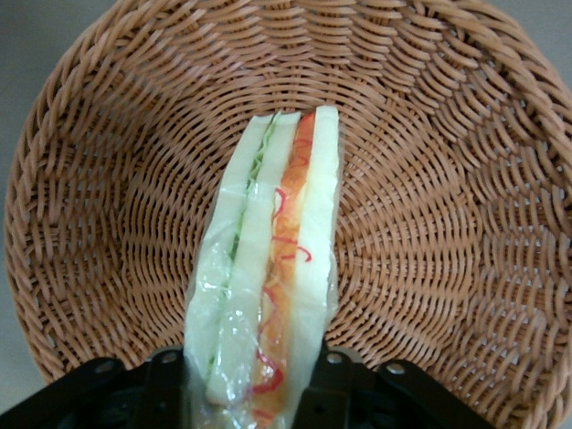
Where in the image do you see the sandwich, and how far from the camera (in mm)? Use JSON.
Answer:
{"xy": [268, 268], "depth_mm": 132}

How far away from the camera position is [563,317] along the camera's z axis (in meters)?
0.16

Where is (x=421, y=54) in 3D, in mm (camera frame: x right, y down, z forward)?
(64, -75, 166)

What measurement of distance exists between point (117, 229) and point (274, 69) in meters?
0.14

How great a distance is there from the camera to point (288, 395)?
0.12 m

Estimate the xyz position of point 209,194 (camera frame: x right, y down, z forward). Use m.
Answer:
(-0.046, -0.012, 0.213)

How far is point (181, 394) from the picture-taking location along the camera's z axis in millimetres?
94

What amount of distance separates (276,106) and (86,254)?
0.14 meters

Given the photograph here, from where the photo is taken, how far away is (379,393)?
0.10 metres

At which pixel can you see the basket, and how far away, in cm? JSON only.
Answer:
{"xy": [432, 224], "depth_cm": 19.7}

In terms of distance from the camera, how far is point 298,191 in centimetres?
14.7

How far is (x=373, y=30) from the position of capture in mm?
167

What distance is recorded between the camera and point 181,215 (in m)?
0.22

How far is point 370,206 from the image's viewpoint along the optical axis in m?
0.20

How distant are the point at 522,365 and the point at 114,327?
0.23 metres

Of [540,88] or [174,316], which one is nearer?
[540,88]

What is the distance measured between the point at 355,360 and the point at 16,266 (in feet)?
0.59

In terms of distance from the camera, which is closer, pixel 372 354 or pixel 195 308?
pixel 195 308

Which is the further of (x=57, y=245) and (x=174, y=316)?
(x=174, y=316)
